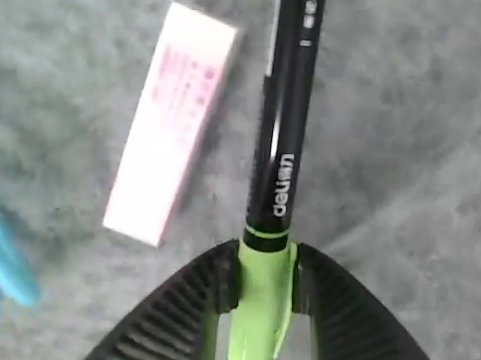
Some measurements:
How long is the pink eraser at 172,120 at its longest point? The longest side of the pink eraser at 172,120 is approximately 6.0 centimetres.
open gripper how much for the pink eraser at 172,120? The width across the pink eraser at 172,120 works out to 1.7 centimetres.
Could you tell me how far apart the black pen at 292,77 and the pink eraser at 172,120 really are? A string stretched from the black pen at 292,77 to the pink eraser at 172,120 would measure 3.3 centimetres.
